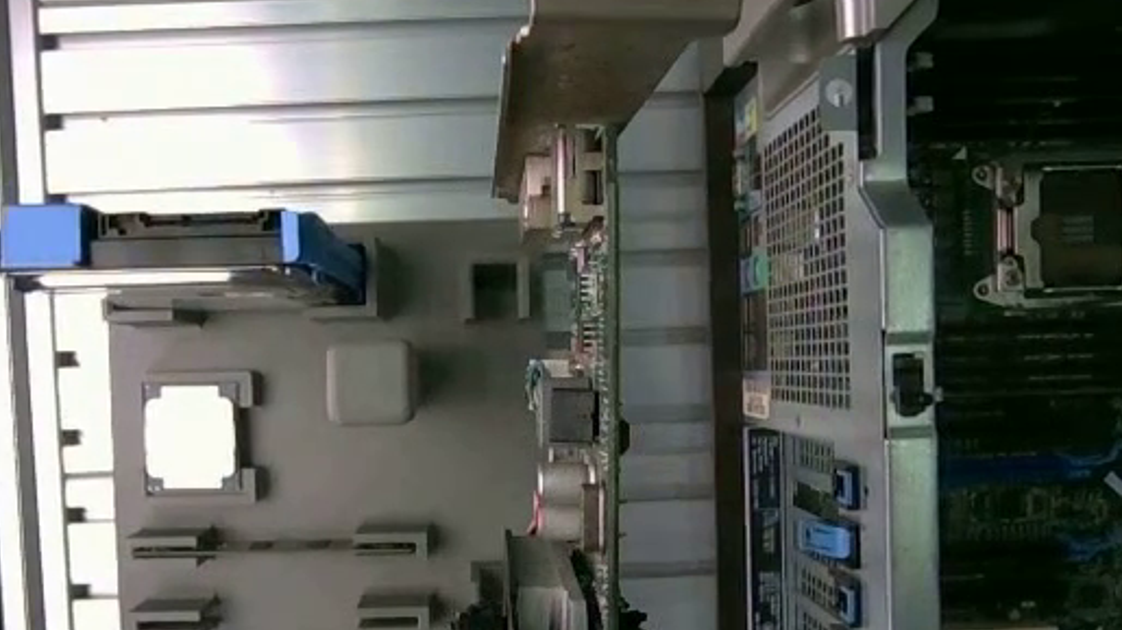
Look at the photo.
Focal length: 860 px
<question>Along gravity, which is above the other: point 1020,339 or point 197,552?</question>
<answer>Point 197,552</answer>
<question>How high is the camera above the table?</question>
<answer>428 millimetres</answer>
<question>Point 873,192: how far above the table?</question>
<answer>143 millimetres</answer>
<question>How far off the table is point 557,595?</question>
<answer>295 millimetres</answer>
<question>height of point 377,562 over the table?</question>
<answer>0 millimetres</answer>
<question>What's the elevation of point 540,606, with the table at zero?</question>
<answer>294 millimetres</answer>
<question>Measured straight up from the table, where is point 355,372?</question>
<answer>140 millimetres</answer>
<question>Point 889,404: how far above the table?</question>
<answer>154 millimetres</answer>
